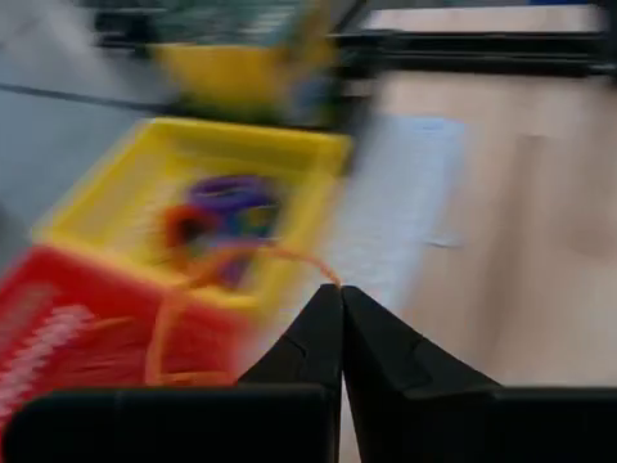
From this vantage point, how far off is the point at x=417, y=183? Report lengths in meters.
About 0.271m.
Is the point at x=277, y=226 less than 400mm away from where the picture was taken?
Yes
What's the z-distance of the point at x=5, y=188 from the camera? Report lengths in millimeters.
Looks like 2293mm.
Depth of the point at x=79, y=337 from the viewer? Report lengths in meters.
About 0.233m.
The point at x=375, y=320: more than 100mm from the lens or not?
No
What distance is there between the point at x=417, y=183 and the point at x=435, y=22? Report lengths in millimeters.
I get 491mm.
